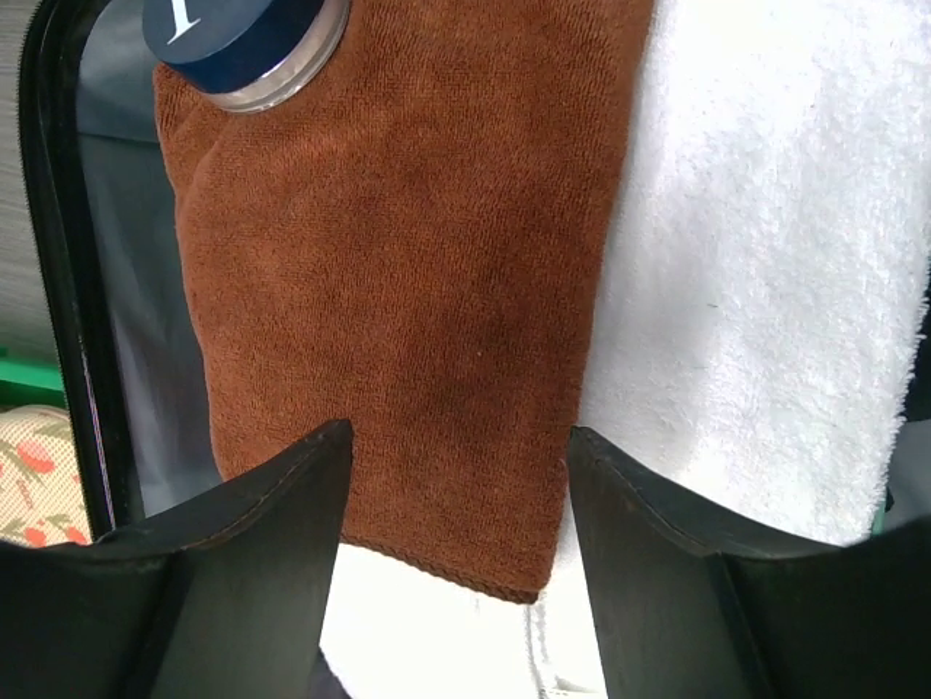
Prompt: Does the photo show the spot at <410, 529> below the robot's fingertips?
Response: yes

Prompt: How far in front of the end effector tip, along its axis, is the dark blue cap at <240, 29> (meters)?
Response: 0.092 meters

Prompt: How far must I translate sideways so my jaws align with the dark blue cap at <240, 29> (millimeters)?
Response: left 63 millimeters

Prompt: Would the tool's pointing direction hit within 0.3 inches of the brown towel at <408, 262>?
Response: no

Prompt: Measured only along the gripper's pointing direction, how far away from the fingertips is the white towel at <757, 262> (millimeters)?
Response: 40 millimeters

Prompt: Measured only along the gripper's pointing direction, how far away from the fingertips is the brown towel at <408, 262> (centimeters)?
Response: 5.1 centimeters

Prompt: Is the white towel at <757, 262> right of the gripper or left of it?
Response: right

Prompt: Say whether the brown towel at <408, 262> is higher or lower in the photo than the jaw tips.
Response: higher

